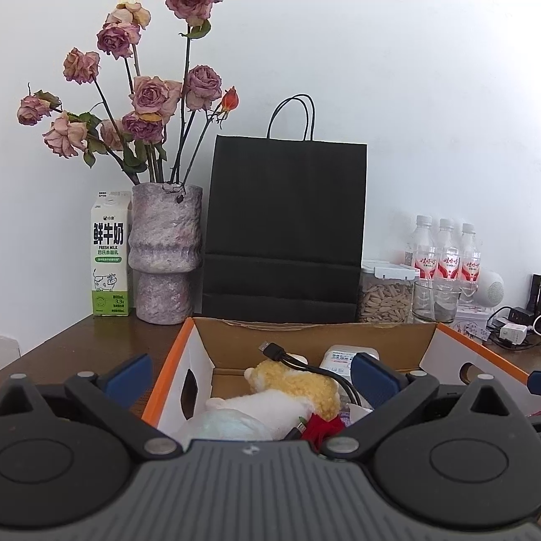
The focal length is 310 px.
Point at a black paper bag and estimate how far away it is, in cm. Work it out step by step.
Position in the image: (286, 203)
Endpoints: (209, 205), (363, 216)
Apparent span = sqrt((363 - 209)^2 + (216 - 205)^2) = 154 px
Physical span: about 25.0 cm
Depth = focal length * physical span / apparent span = 310 * 25.0 / 154 = 50.3 cm
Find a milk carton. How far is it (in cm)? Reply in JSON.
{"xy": [110, 217], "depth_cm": 51.3}
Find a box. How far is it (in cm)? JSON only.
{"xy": [186, 376], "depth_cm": 25.6}
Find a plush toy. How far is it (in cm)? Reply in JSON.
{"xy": [269, 374], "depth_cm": 27.4}
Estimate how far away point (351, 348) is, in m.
0.344
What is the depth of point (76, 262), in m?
0.632
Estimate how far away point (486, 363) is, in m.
0.261
